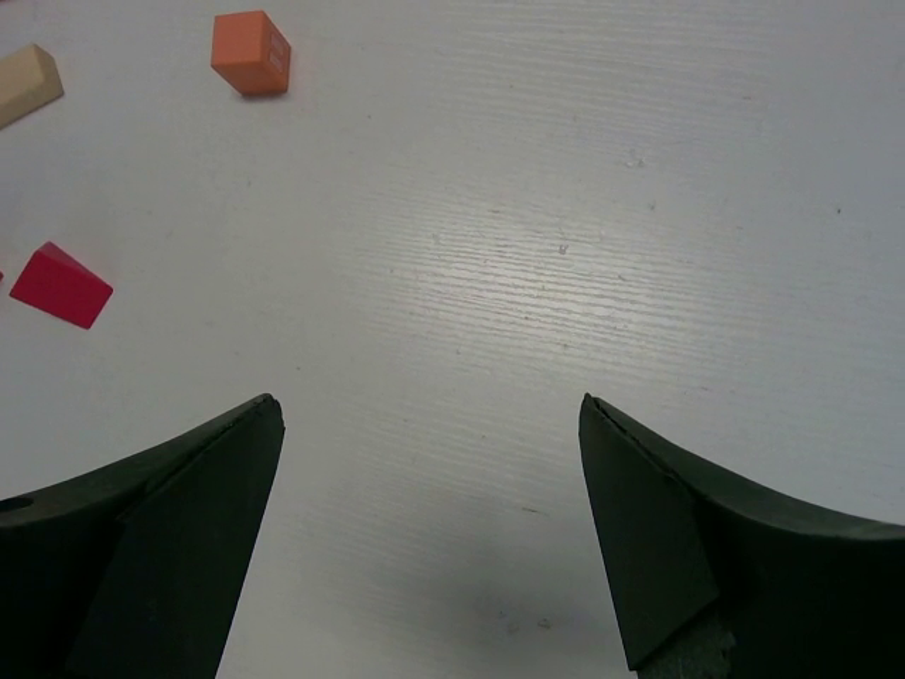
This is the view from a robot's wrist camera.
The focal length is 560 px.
Suppose the right side of the image were blacked out. Would the orange cube located at x=249, y=55 be hidden?
no
Which way should a virtual pan shift the view, left or right, so that the red block located at x=54, y=283 drifts toward the centre?
left
When the small pale tan block located at x=30, y=78 is pulled away from the orange cube located at x=249, y=55, which side of the small pale tan block located at x=30, y=78 goes last, left or right?
right
If you ran np.flipud on the photo, which side would the small pale tan block located at x=30, y=78 appear on, right or left?
left
